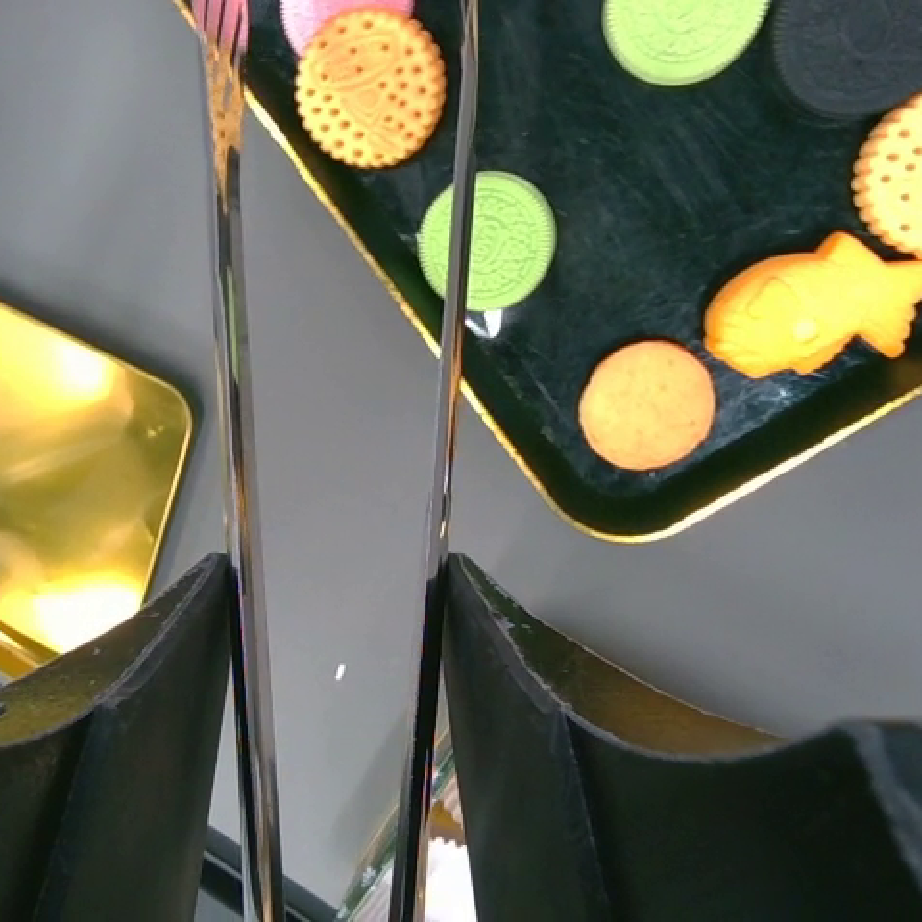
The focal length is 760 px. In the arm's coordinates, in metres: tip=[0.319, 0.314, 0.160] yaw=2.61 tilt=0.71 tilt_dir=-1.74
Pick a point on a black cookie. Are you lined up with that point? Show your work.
Black cookie: pixel (851, 58)
Where the gripper would land if lowered straight down: (453, 444)
Offset right in the picture ≈ 0.110 m
Offset up in the picture ≈ 0.118 m
Picture right, in the arm's axes = (cos(yaw), sin(yaw)) = (cos(2.61), sin(2.61)) = (-0.862, 0.507)
Picture up, in the arm's axes = (-sin(yaw), cos(yaw)) = (-0.507, -0.862)
Move = offset right × picture right + offset up × picture up = 0.110 × (-0.862, 0.507) + 0.118 × (-0.507, -0.862) = (-0.155, -0.046) m
Goal = tip + move = (0.319, 0.314) + (-0.155, -0.046) = (0.164, 0.268) m
Length of the move = √((-0.155)² + (-0.046)²) = 0.162 m
Lined up (within 0.02 m)? 0.162 ≥ 0.02, so no
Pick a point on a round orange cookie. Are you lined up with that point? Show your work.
Round orange cookie: pixel (369, 77)
Where the gripper would land if lowered straight down: (453, 444)
Offset right in the picture ≈ -0.027 m
Offset up in the picture ≈ 0.122 m
Picture right, in the arm's axes = (cos(yaw), sin(yaw)) = (cos(2.61), sin(2.61)) = (-0.862, 0.507)
Picture up, in the arm's axes = (-sin(yaw), cos(yaw)) = (-0.507, -0.862)
Move = offset right × picture right + offset up × picture up = -0.027 × (-0.862, 0.507) + 0.122 × (-0.507, -0.862) = (-0.039, -0.119) m
Goal = tip + move = (0.319, 0.314) + (-0.039, -0.119) = (0.280, 0.195) m
Length of the move = √((-0.039)² + (-0.119)²) = 0.125 m
Lined up (within 0.02 m)? 0.125 ≥ 0.02, so no
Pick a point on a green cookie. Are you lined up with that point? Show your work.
Green cookie: pixel (515, 221)
Where the gripper would land if lowered straight down: (453, 444)
Offset right in the picture ≈ 0.021 m
Offset up in the picture ≈ 0.077 m
Picture right, in the arm's axes = (cos(yaw), sin(yaw)) = (cos(2.61), sin(2.61)) = (-0.862, 0.507)
Picture up, in the arm's axes = (-sin(yaw), cos(yaw)) = (-0.507, -0.862)
Move = offset right × picture right + offset up × picture up = 0.021 × (-0.862, 0.507) + 0.077 × (-0.507, -0.862) = (-0.057, -0.056) m
Goal = tip + move = (0.319, 0.314) + (-0.057, -0.056) = (0.262, 0.258) m
Length of the move = √((-0.057)² + (-0.056)²) = 0.080 m
Lined up (within 0.02 m)? 0.080 ≥ 0.02, so no
